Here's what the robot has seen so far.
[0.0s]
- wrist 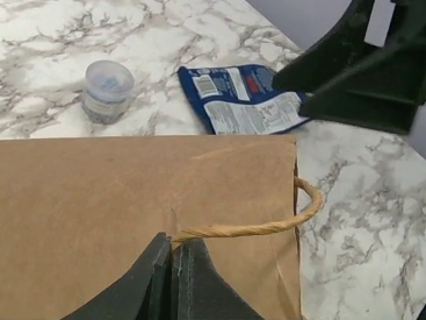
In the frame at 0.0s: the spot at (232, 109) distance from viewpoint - 0.666 m
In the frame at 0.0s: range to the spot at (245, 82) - 0.711 m
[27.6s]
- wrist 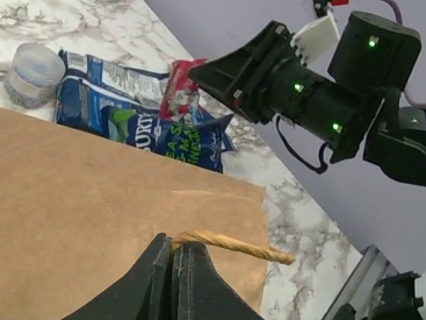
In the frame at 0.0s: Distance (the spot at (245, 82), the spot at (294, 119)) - 0.095 m
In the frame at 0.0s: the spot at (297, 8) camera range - 0.867 m
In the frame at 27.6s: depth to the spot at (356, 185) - 0.847 m
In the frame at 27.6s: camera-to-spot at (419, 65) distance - 0.744 m
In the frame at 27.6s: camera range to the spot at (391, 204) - 0.822 m
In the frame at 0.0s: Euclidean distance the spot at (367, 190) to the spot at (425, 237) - 0.107 m
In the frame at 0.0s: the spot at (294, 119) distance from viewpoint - 0.687 m
